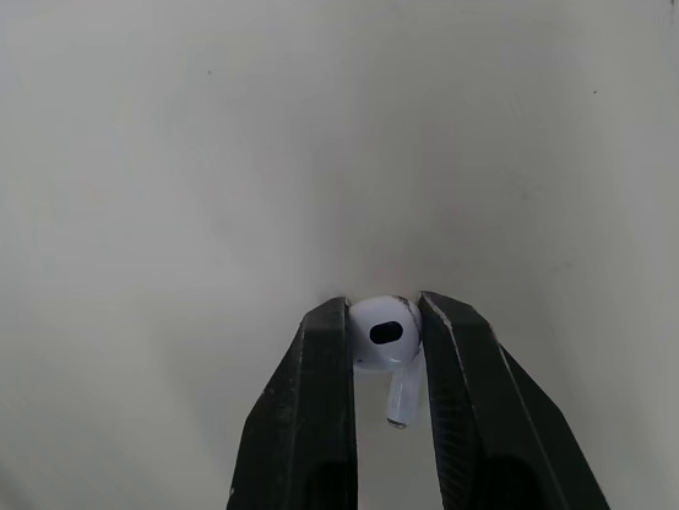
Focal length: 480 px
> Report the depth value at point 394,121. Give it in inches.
3.6
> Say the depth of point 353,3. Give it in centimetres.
8.6
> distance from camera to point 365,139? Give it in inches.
3.7
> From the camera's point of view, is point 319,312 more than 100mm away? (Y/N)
N.
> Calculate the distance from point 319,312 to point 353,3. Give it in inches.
2.2
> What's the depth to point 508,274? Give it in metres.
0.103
